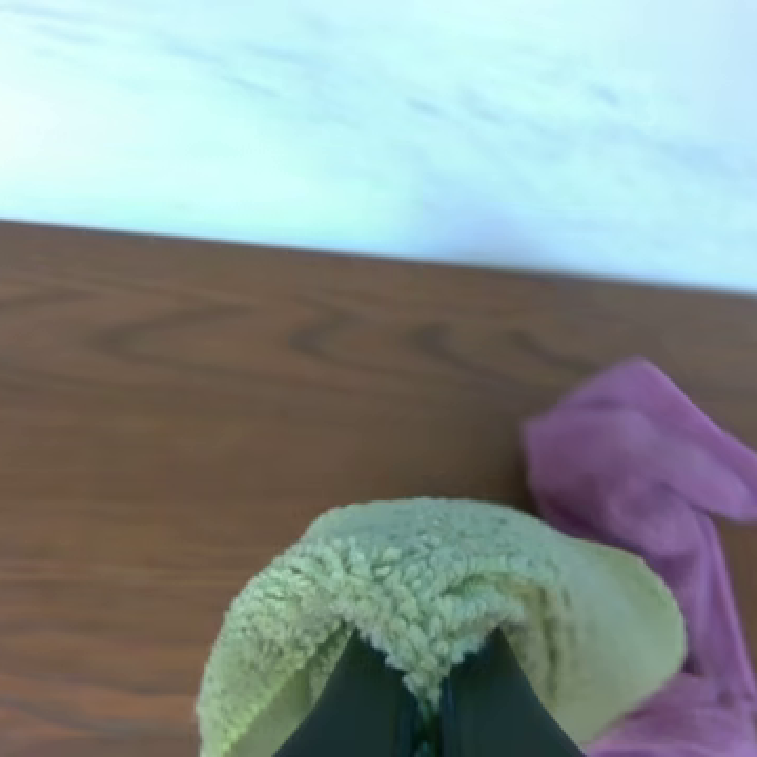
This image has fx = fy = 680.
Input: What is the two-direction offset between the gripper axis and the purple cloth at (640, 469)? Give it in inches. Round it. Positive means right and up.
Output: 6, -6
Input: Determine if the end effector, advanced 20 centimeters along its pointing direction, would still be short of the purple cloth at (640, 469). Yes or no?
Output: Yes.
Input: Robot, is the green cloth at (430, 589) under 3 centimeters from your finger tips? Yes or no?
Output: Yes.
